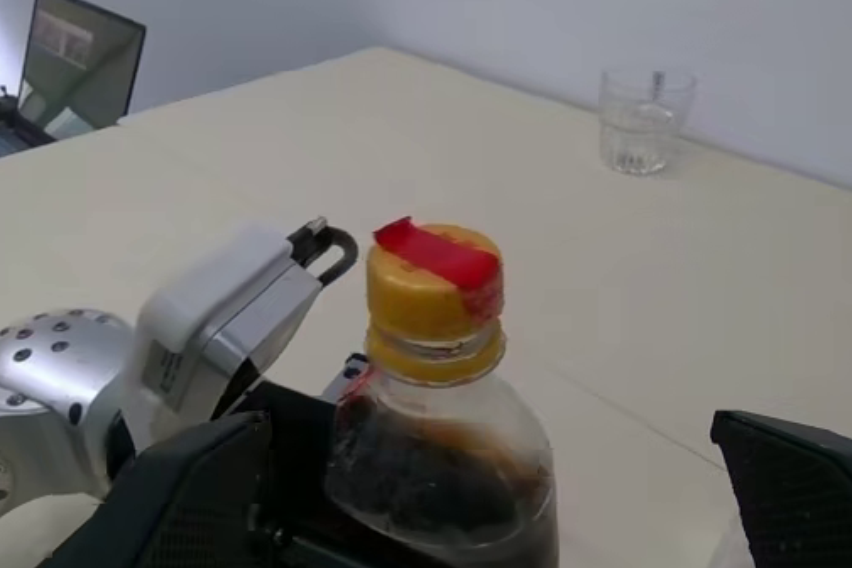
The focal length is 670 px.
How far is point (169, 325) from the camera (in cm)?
15.6
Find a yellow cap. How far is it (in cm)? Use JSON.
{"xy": [433, 303], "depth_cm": 12.7}
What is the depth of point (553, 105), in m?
0.736
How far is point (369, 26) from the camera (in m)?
0.871
